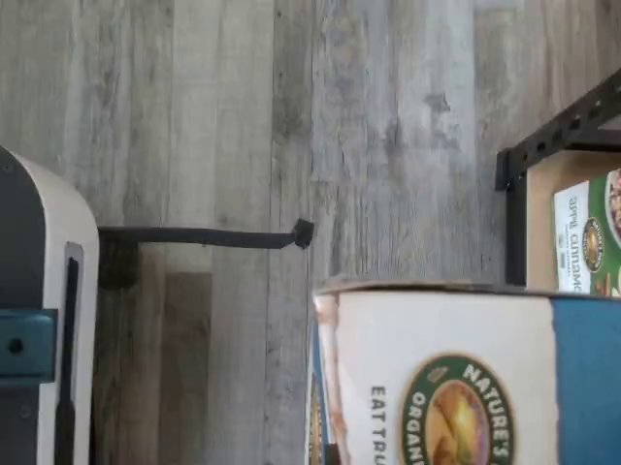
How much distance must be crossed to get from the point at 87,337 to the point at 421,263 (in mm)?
392

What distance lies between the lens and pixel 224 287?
687 mm

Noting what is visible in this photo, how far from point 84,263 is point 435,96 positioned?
0.467 m

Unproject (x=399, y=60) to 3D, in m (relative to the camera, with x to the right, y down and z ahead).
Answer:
(0.099, -0.225, 0.721)

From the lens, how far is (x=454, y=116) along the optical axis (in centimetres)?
71.4

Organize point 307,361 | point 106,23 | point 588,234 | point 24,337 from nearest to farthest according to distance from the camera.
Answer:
point 24,337
point 588,234
point 307,361
point 106,23

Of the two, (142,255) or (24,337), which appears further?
(142,255)

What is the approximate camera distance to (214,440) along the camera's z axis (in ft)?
2.188

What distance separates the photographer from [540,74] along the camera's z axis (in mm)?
722

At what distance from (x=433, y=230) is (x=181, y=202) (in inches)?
11.88

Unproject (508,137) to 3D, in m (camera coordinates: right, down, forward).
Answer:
(0.230, -0.129, 0.712)

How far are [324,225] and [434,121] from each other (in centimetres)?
18.5

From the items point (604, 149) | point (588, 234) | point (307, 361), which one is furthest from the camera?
point (307, 361)

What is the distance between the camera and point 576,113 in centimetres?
50.0

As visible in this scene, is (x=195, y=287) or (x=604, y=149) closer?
(x=604, y=149)

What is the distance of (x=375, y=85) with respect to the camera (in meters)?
0.717

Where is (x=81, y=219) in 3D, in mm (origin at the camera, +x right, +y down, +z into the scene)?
(-175, -18, 434)

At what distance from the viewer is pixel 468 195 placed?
27.69 inches

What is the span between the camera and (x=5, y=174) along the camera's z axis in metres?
0.376

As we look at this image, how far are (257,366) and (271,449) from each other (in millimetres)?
94

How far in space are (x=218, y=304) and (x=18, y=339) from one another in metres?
0.349

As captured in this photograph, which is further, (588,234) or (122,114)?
(122,114)

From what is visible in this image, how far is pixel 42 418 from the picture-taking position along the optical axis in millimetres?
364
